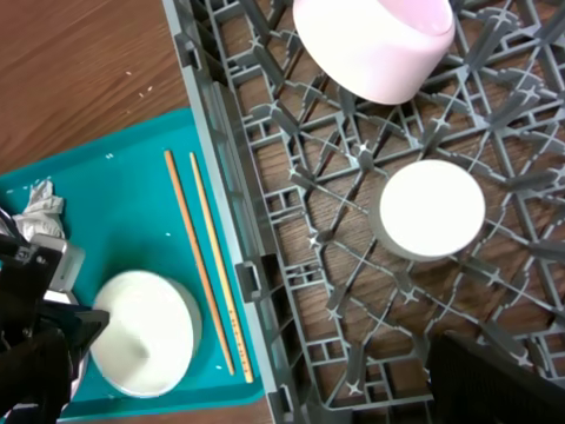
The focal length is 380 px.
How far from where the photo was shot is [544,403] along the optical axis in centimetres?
6.4

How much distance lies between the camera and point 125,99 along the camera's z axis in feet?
1.41

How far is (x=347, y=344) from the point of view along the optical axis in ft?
1.14

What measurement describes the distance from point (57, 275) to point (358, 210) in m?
0.26

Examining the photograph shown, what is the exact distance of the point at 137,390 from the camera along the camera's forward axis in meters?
0.37

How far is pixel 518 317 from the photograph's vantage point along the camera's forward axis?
1.061ft

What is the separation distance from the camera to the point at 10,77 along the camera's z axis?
0.47 m

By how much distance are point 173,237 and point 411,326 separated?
24.8 centimetres

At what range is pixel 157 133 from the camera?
1.344 feet

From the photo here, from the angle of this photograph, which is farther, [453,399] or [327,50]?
[327,50]

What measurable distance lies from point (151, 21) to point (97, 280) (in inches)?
12.02

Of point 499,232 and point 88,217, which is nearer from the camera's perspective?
point 499,232

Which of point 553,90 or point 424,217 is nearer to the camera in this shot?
point 424,217

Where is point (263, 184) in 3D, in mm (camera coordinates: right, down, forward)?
(-20, -27, 372)

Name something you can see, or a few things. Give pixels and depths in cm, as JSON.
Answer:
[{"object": "upturned white bowl", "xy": [432, 211], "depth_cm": 22.8}]

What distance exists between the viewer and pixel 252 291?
29.2 centimetres

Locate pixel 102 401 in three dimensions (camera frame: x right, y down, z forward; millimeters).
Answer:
(-206, 217, 421)

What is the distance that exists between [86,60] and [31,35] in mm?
101
